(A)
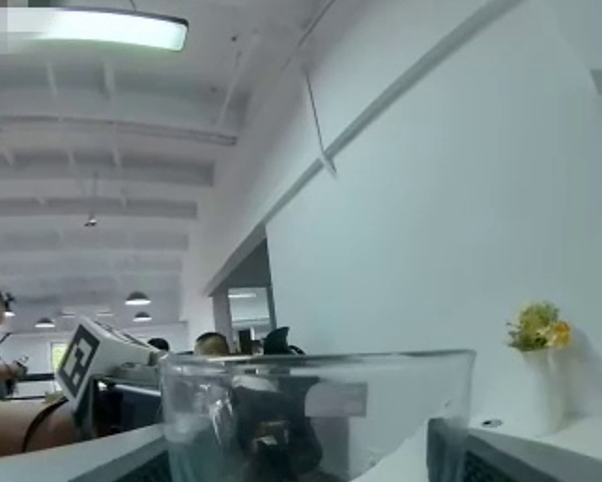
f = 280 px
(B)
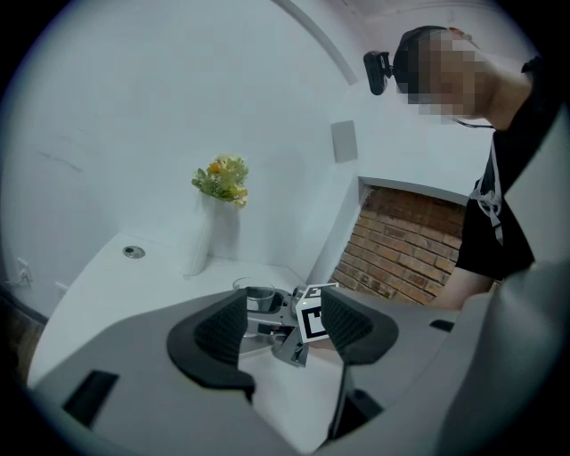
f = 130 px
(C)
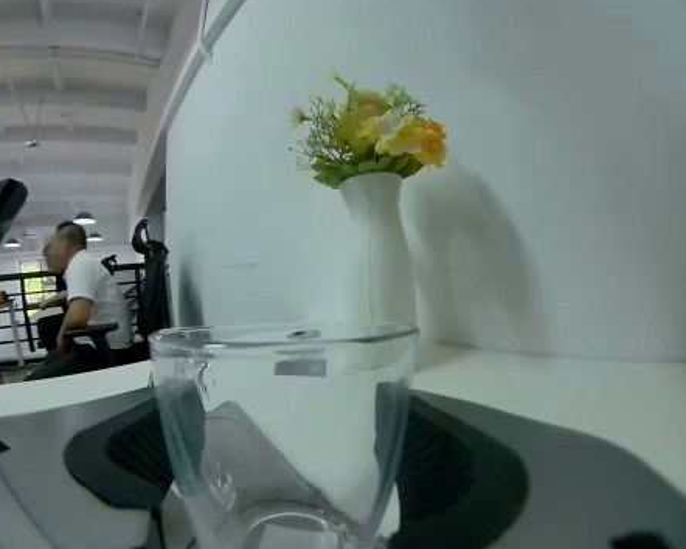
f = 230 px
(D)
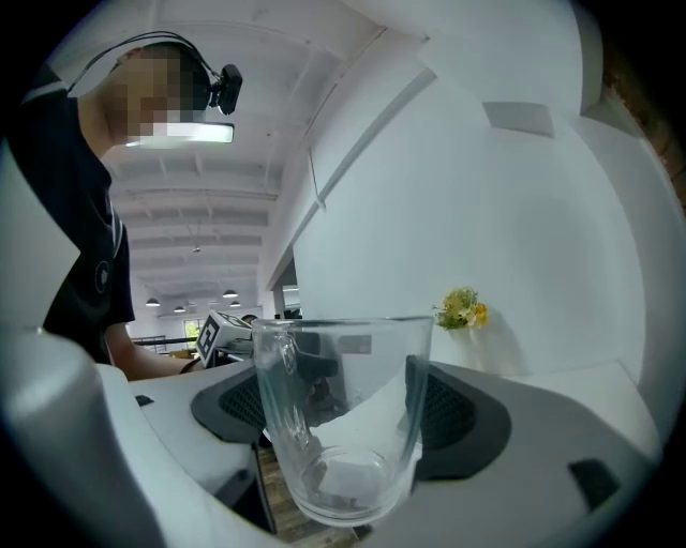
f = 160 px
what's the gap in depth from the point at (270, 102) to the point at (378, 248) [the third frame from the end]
about 0.20 m

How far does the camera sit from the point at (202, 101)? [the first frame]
about 2.79 m

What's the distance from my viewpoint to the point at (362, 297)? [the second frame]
about 0.07 m

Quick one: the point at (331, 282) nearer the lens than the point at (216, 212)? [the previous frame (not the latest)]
yep

